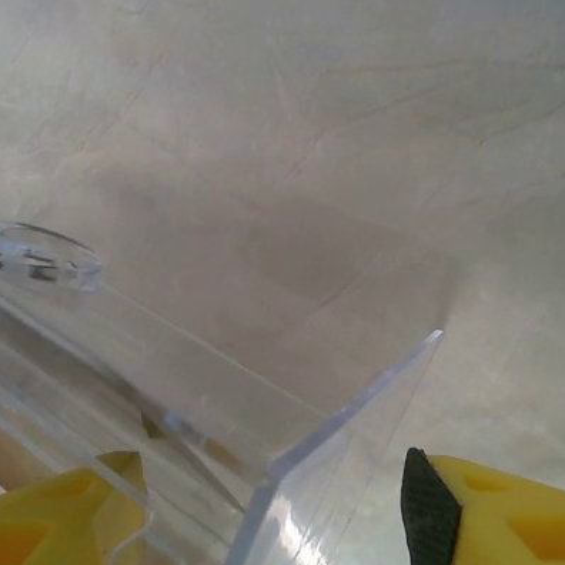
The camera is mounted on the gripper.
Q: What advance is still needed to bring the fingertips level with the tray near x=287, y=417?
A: About 5.1 cm.
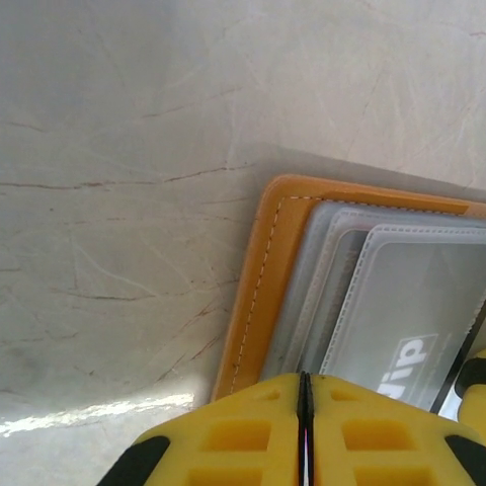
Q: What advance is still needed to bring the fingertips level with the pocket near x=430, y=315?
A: About 2.1 cm.
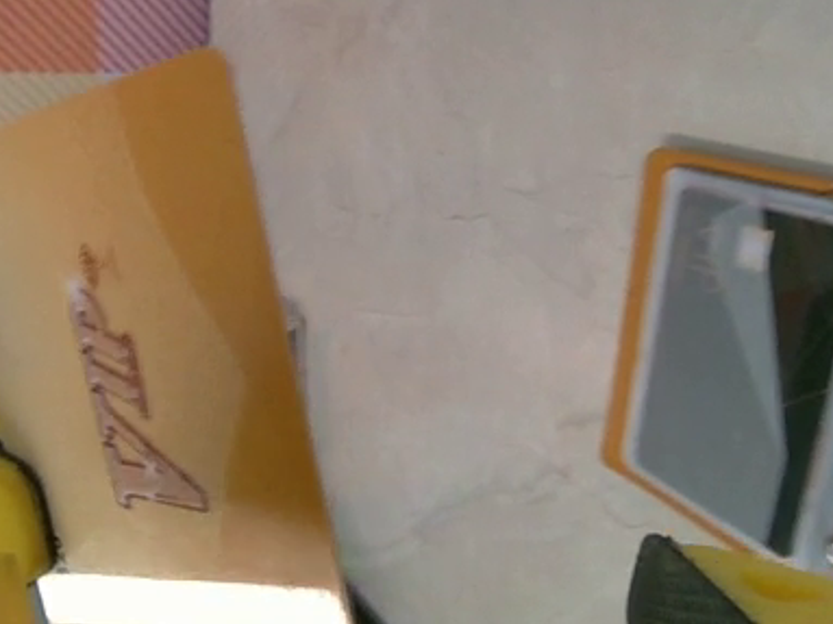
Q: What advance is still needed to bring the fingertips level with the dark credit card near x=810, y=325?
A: About 10.9 cm.
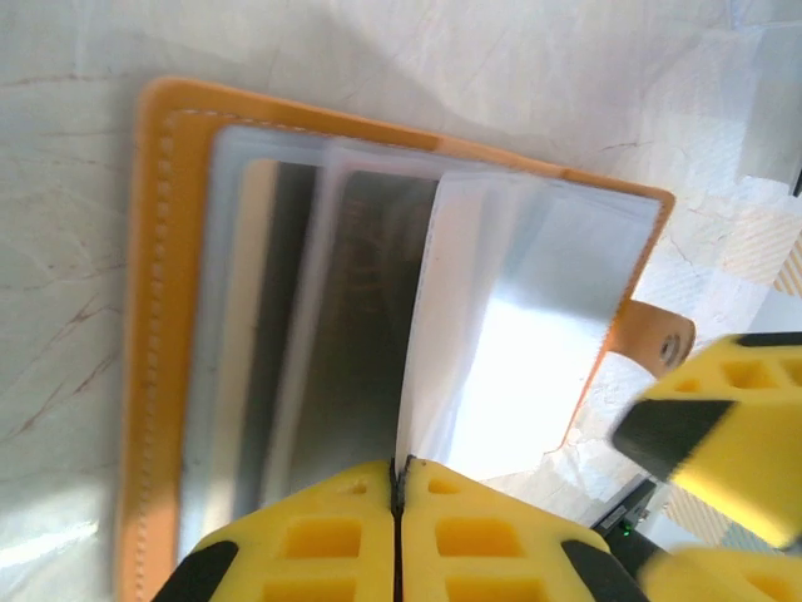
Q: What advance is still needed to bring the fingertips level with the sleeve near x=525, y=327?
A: About 7.4 cm.
